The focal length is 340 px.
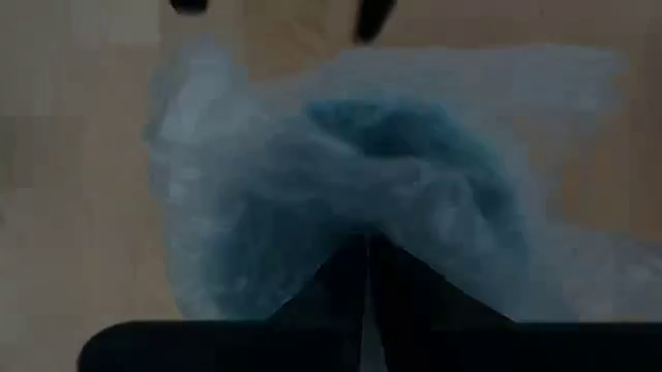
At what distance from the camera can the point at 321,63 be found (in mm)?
171

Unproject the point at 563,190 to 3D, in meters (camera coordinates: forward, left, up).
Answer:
(0.179, -0.125, -0.002)

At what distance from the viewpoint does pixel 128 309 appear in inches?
7.11

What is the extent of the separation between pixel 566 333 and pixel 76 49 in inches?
8.64

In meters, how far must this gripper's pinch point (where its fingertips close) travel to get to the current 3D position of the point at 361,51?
0.108

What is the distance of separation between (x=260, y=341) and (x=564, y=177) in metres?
0.199

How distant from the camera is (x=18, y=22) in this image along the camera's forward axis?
0.541ft

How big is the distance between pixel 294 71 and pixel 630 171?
0.192 meters

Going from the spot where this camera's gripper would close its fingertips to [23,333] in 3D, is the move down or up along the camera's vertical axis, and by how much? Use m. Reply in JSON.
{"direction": "down", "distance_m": 0.060}

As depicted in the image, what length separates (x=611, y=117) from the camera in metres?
0.180

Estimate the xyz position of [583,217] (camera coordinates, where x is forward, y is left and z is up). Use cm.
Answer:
(17.8, -13.6, -1.6)

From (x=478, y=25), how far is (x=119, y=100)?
0.190 meters

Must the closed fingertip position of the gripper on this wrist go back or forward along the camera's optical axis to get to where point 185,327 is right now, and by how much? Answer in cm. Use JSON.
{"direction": "back", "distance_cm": 7.6}

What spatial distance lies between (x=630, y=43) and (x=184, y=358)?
0.245 metres

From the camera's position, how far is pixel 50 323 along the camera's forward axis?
7.07 inches

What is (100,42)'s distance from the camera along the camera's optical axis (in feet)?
0.549

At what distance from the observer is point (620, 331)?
0.109 ft

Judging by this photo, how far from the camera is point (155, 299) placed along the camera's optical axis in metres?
0.181

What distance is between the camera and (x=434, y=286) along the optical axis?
67mm

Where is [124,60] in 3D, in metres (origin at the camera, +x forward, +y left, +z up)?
(0.169, 0.105, 0.065)

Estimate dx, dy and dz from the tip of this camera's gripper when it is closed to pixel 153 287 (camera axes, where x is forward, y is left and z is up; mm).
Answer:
(71, 107, -36)

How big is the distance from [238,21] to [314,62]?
1.73 inches
